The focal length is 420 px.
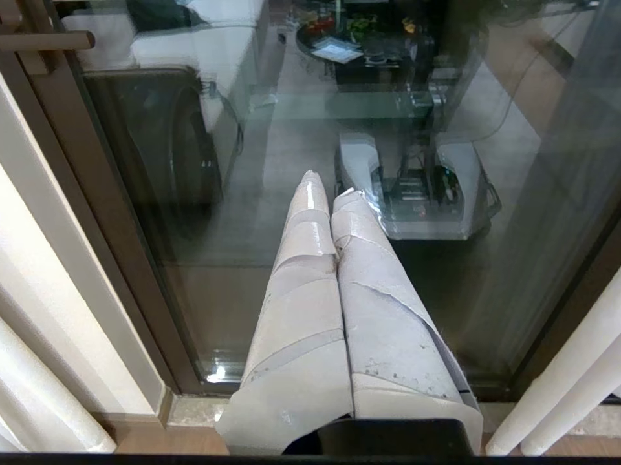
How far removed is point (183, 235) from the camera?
0.792 m

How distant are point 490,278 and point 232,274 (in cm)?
52.2

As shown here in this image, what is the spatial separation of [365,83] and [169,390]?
0.941 meters

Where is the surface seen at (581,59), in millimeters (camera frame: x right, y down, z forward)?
(350, -223, 555)

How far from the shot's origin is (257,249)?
814 millimetres

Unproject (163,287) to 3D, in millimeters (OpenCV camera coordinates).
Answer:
(-312, 117, 875)

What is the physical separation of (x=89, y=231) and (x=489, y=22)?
2.305 ft

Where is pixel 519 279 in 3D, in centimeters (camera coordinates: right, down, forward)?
(41.5, 9.4, 84.6)

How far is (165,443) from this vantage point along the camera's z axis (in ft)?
3.466

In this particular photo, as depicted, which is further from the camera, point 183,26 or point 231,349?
point 231,349

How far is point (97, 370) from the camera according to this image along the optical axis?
0.911 meters

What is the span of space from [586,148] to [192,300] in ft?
2.568

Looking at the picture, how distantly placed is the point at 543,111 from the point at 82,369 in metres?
1.009

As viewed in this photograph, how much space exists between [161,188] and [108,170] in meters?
0.089

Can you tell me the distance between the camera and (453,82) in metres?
0.590

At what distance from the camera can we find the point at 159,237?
0.794m

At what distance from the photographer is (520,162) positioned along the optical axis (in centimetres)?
66.7

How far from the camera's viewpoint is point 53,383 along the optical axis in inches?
33.54

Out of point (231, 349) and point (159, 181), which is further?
point (231, 349)

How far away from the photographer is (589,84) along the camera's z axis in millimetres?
577

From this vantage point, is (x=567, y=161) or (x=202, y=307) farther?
(x=202, y=307)
